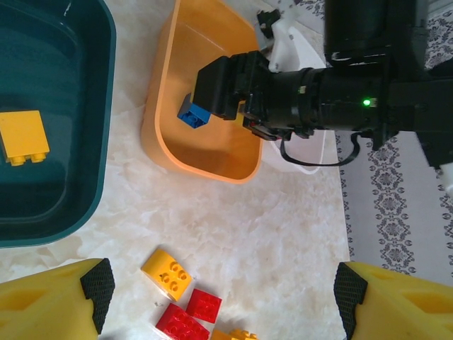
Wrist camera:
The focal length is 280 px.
With the gripper camera view in mind, would the yellow brick located at (163,268) be narrower than 2 centimetres? Write 1 for yes and 0 for no.
=> 0
Holding the camera still, in which sideways direction must the teal tub located at (57,42) be moved to be centred in the image?
=> right
Take the yellow brick located at (163,268) as the reference point: in the frame, is the teal tub located at (57,42) up or down from it?
=> up
Which way along the image's horizontal axis does the teal tub located at (57,42) need to go to meet the yellow brick located at (163,268)? Reply with left or right.
=> right
